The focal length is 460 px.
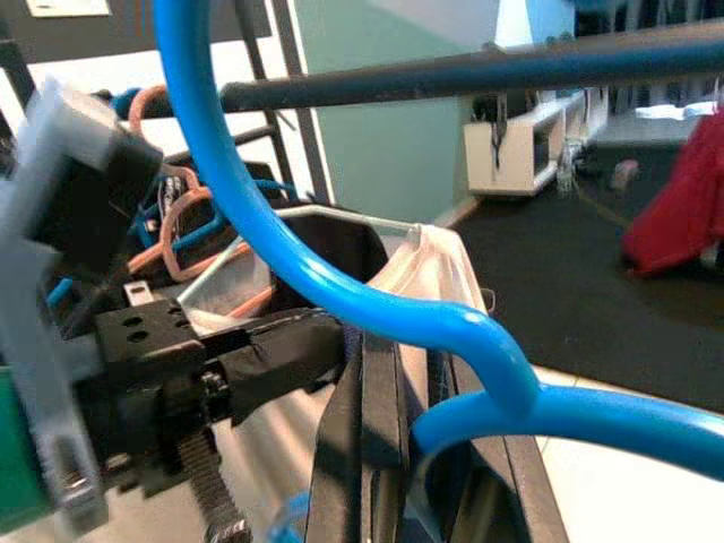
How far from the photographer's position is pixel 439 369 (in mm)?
80

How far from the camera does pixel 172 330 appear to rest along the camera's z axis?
0.160 m

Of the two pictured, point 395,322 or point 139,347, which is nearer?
point 395,322

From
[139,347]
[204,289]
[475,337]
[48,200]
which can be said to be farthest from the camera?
[204,289]

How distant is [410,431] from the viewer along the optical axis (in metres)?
0.072

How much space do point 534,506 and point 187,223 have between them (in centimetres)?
39.1

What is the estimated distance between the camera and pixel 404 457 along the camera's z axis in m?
0.066

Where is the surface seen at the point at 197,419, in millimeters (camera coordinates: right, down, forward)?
(-59, 54, 160)

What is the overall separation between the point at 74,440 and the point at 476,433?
4.57 inches

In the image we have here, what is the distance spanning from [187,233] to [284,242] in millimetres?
368

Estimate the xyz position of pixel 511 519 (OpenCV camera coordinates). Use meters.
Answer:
(0.020, 0.034, 0.061)

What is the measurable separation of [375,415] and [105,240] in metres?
0.091

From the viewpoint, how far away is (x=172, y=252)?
0.367m

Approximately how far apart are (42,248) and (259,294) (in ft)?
1.075

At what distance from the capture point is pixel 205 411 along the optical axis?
0.163m

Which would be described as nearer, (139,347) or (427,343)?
(427,343)

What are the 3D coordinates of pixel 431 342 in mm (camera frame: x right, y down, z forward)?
(9, 10, 59)

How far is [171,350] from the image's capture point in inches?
5.97

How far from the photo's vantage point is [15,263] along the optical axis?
0.108 metres

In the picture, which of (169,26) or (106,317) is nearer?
(169,26)

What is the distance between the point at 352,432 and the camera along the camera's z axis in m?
0.070

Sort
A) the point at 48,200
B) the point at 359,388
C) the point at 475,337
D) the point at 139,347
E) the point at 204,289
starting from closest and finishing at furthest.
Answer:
the point at 475,337, the point at 359,388, the point at 48,200, the point at 139,347, the point at 204,289
